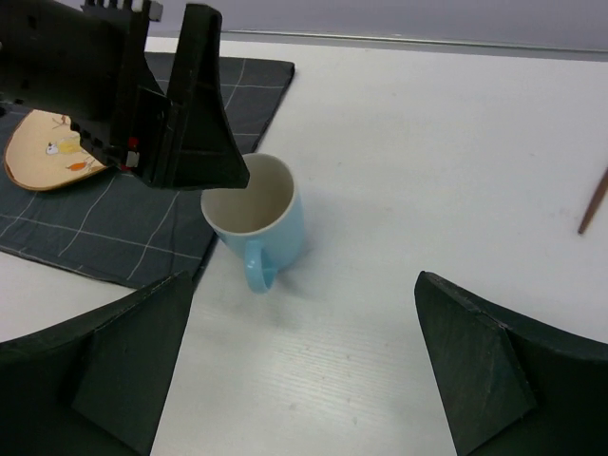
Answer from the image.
Q1. Is it more than 80 centimetres from the camera to the mug located at [256, 214]? (yes/no)
A1. No

Q2. So how much further back is the plate located at [43, 147] than point [100, 413], then? Round it.
A2. 43 centimetres

Q3. How far does point [334, 47] lie from the point of view of this shot? Round it.
A3. 55 centimetres

Q4. Hey, which is nearer the camera, point [448, 285] or point [222, 211]?
A4. Point [448, 285]

Q5. Which is the far one, point [493, 203] or point [265, 424]?
A5. Point [493, 203]

Q6. Along the viewing direction, how far away is point [53, 332]? Round it.
A6. 9 centimetres

Q7. What is the distance between the mug located at [256, 214] and the plate located at [43, 147], measured point to point? Round it.
A7. 37 centimetres

